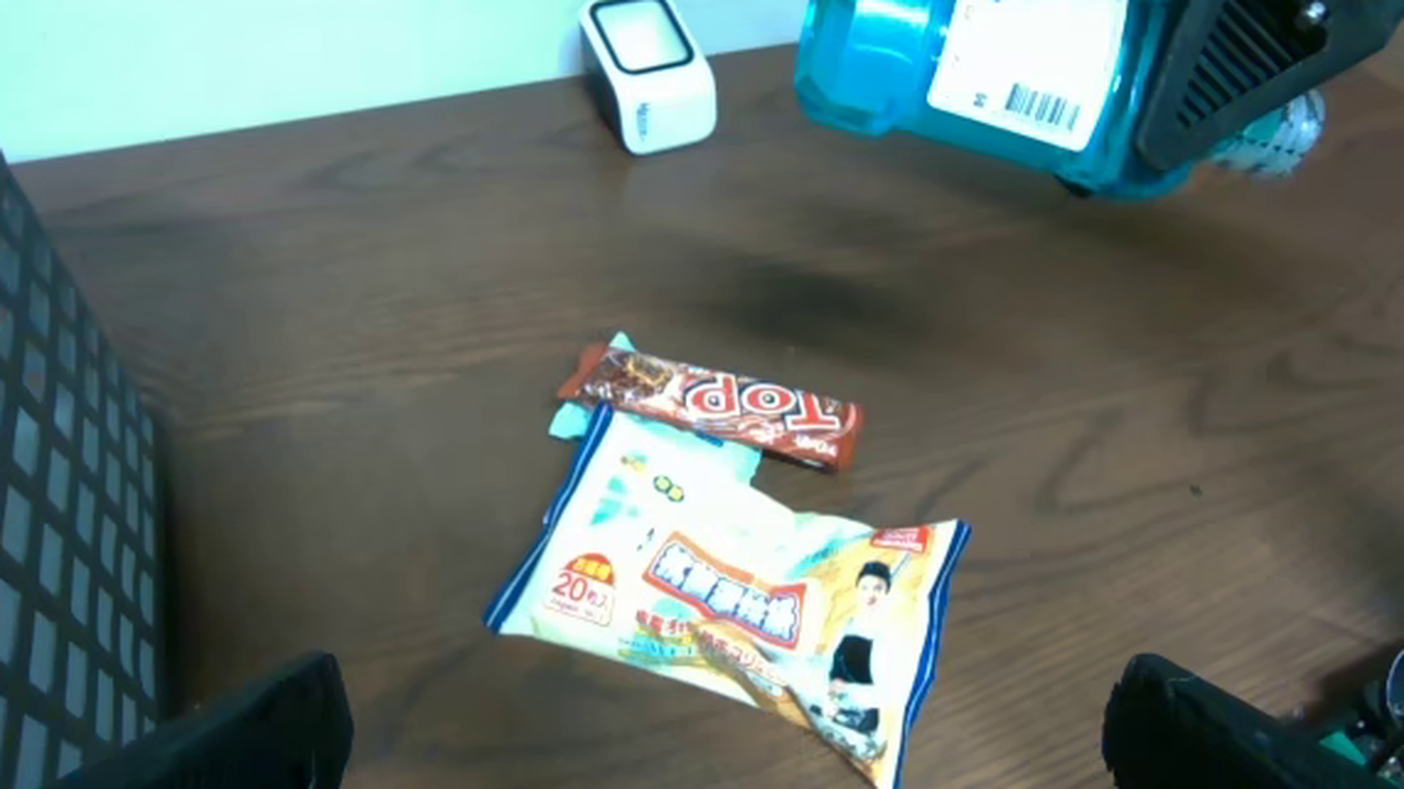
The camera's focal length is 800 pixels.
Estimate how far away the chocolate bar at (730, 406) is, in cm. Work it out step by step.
Actual size ≈ 17.8 cm
Edge pixels: (580, 366), (853, 440)
Size in the image = √((853 − 580)² + (440 − 366)²) = 283 px
Depth = focal length × actual size ÷ size in the image = 800 × 17.8 ÷ 283 = 50.3 cm
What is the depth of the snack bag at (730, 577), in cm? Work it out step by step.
Actual size ≈ 21.1 cm
Edge pixels: (554, 503), (933, 663)
Size in the image = √((933 − 554)² + (663 − 503)²) = 411 px
Depth = focal length × actual size ÷ size in the image = 800 × 21.1 ÷ 411 = 41.1 cm
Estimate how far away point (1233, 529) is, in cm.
48.7
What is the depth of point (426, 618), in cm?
41.9
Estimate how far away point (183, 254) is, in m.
0.58
